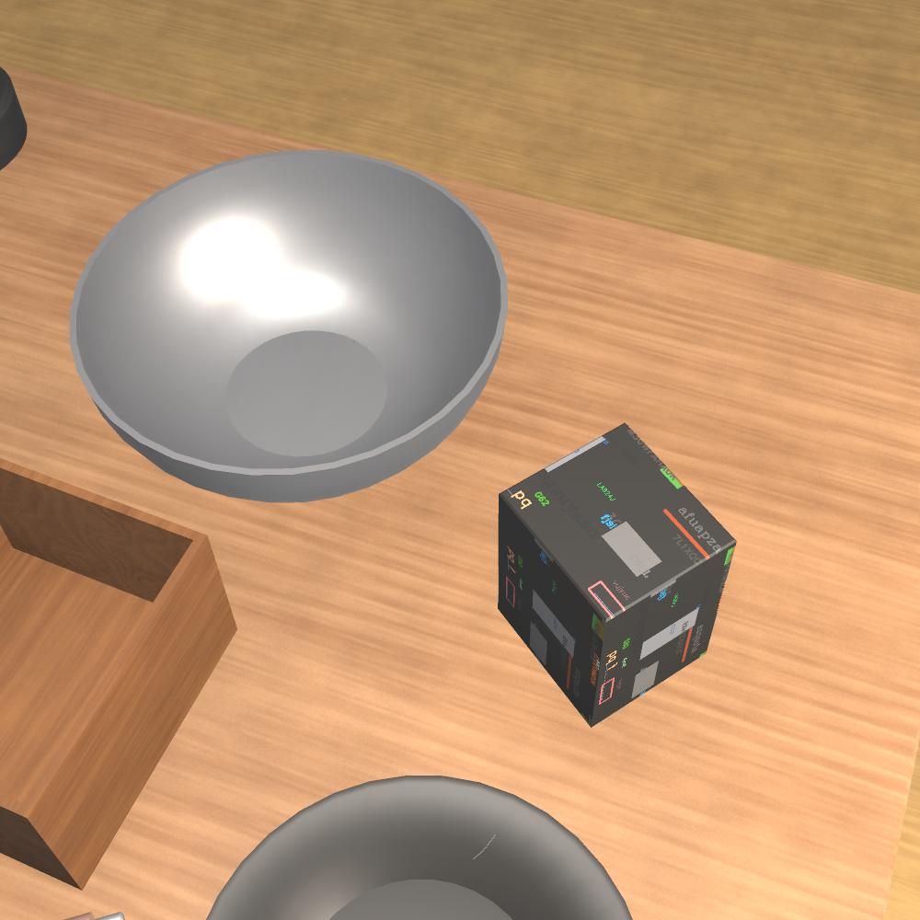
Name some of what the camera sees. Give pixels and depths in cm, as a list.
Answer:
- bowl [290,324]: 66.0 cm

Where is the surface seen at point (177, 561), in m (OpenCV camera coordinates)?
(-0.111, 0.040, 0.527)

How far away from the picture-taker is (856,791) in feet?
1.700

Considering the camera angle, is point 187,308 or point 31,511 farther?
point 187,308

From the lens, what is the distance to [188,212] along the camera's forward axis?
0.638 m

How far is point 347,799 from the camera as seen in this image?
502mm

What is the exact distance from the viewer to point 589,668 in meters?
0.503

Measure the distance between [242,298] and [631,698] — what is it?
27.6 cm

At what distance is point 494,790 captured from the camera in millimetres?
503

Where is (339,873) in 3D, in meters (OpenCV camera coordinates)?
(-0.045, 0.153, 0.494)

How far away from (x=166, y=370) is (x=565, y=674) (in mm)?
242

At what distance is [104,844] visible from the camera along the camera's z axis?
19.96 inches

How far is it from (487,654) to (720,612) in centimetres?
10.1

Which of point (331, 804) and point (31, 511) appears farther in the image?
point (31, 511)

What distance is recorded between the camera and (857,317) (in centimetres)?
66.1

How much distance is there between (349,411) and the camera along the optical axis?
0.628m

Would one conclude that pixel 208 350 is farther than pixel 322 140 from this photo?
No

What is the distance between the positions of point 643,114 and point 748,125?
0.135 m
